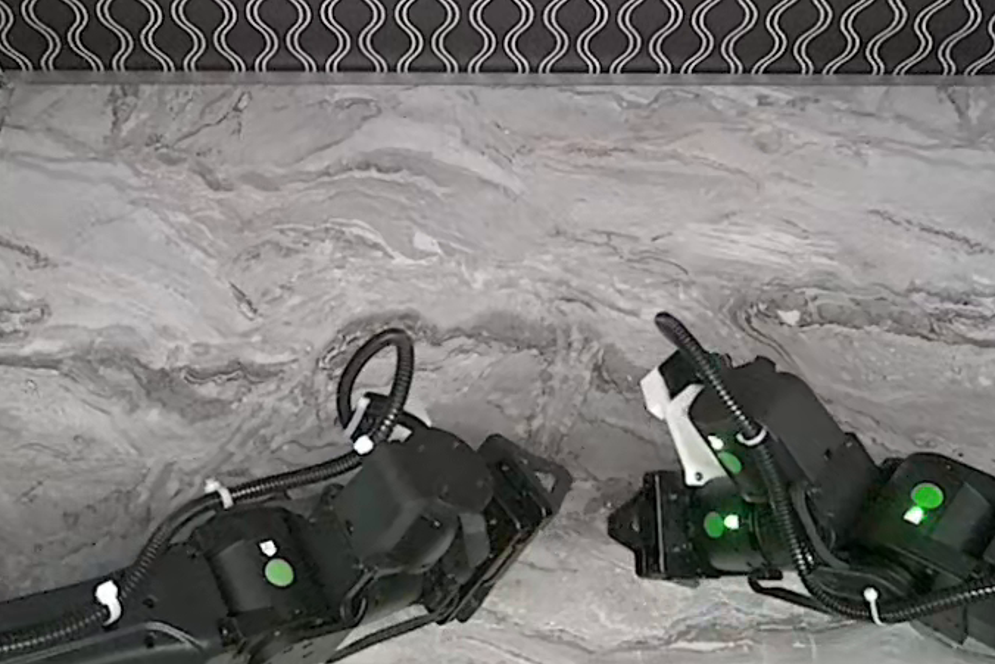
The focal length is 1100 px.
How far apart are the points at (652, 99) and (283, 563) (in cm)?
76.3
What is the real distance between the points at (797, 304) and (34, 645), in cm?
76.4
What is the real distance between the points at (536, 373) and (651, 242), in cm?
19.2
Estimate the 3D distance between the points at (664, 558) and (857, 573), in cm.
13.9
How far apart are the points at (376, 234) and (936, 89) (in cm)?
64.9
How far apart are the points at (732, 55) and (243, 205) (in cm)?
57.3
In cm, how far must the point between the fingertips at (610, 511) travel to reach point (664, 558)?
11.1
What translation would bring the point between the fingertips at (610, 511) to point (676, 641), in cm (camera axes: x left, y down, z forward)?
-6.1, 11.9, 6.3
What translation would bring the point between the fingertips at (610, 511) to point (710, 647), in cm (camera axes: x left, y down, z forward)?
-8.6, 12.2, 6.0
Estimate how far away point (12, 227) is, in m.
1.09
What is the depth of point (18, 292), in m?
1.04
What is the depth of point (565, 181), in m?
1.14
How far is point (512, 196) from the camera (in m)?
1.12
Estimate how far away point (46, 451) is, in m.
0.95
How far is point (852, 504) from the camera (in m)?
0.60
